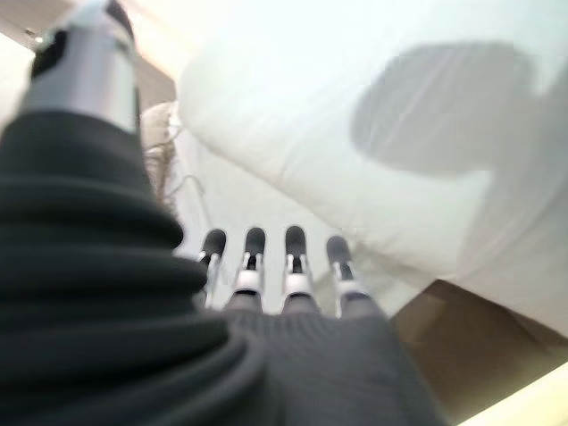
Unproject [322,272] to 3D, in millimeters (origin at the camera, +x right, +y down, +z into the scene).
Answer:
(59, 94, 421)

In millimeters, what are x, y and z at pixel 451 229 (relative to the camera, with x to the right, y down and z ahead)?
(173, 18, 295)

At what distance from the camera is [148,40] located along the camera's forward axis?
2434 mm

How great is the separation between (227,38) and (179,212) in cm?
50.2

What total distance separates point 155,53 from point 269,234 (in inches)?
112.67

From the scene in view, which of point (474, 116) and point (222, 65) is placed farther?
point (222, 65)

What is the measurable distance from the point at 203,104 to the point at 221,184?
206mm

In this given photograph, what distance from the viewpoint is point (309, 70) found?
0.459 m

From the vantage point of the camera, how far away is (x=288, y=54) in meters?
0.520

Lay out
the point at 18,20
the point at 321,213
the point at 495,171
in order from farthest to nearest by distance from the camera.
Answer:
the point at 18,20, the point at 321,213, the point at 495,171

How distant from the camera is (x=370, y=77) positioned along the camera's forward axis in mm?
369

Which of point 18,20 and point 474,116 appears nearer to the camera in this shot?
point 474,116

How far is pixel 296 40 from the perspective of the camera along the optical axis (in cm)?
52.2

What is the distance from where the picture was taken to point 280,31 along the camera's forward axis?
22.24 inches

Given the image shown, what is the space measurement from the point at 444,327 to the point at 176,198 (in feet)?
2.641

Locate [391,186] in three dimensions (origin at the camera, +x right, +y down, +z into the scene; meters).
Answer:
(0.125, -0.031, 0.327)

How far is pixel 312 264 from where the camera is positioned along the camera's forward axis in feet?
1.436

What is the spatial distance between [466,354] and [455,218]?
0.241 meters

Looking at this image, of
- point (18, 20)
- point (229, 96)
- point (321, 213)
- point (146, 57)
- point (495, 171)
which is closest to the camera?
point (495, 171)

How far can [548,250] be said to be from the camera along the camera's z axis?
0.871 ft

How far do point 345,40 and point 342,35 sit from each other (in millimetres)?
17

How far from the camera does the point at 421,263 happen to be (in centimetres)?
32.3

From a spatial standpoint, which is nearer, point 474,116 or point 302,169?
point 474,116
